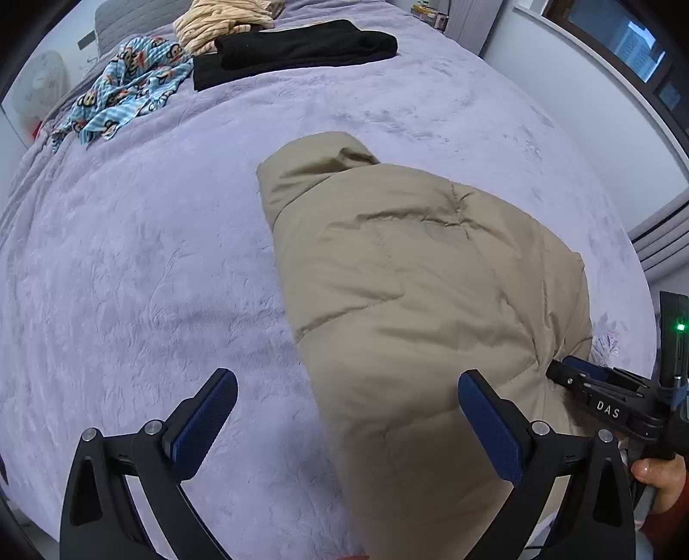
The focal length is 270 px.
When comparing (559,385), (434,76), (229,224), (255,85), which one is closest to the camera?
(559,385)

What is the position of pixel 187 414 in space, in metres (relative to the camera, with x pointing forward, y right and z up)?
(0.074, -0.054, -0.041)

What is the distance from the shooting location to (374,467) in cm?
12.0

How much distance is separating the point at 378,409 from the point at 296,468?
149 mm

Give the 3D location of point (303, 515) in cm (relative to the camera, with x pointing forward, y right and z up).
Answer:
(18.6, -4.0, -20.9)

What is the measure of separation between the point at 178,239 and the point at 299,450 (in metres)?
0.27

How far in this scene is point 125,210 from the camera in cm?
28.4

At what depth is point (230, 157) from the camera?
32.0 centimetres

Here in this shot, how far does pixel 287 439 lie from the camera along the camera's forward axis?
21.7 cm

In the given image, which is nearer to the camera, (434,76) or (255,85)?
(255,85)

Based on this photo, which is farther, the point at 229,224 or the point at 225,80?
the point at 225,80

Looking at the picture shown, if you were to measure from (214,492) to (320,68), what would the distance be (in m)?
0.71

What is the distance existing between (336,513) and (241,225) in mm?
322

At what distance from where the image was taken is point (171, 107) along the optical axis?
0.34 metres

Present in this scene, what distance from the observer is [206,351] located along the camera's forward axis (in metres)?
0.24

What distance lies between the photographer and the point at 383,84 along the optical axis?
0.40 m

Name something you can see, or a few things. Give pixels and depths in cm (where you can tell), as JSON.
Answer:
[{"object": "purple bedspread", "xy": [138, 267], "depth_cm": 26.1}, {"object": "blue monkey-print cloth", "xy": [125, 94]}, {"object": "black garment", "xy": [297, 49]}, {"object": "beige striped garment", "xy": [219, 19]}, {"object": "tan puffer jacket", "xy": [422, 293]}]

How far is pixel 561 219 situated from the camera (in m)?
0.33
